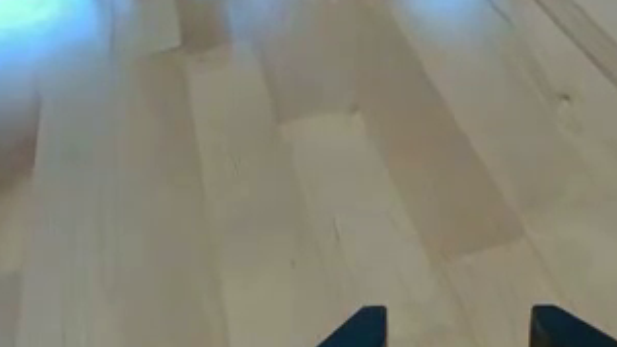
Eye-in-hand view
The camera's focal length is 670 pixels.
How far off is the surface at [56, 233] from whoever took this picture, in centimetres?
Around 35.7 centimetres.
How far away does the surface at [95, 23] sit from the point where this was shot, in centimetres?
The depth is 51.3 centimetres.
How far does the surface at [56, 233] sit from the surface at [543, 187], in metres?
My estimate is 0.248 metres.
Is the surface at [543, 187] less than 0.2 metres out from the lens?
No.
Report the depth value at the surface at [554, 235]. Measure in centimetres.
The surface at [554, 235] sits about 29.6 centimetres away.
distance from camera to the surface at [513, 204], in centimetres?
Roughly 31.5 centimetres.
